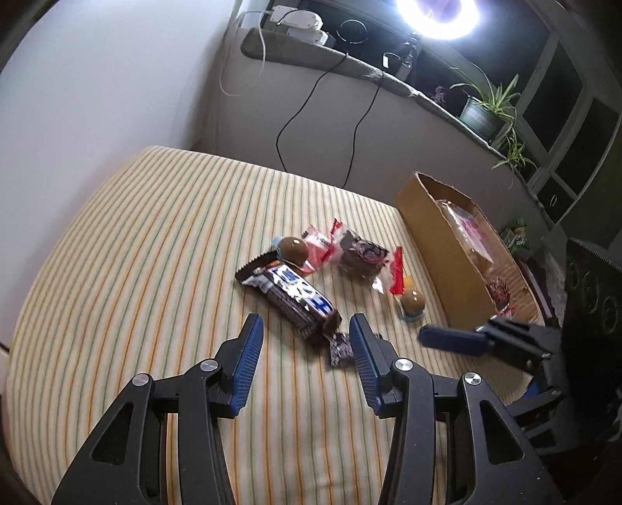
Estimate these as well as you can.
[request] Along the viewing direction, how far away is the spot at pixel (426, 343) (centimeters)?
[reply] approximately 15.3 cm
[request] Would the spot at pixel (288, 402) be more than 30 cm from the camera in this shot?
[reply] no
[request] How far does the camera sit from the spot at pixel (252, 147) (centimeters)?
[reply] approximately 55.3 cm
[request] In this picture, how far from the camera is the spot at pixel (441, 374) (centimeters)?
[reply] approximately 18.1 cm
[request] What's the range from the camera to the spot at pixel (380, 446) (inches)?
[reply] approximately 4.8 in
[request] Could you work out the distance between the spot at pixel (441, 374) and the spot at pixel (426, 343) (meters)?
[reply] approximately 0.067 m
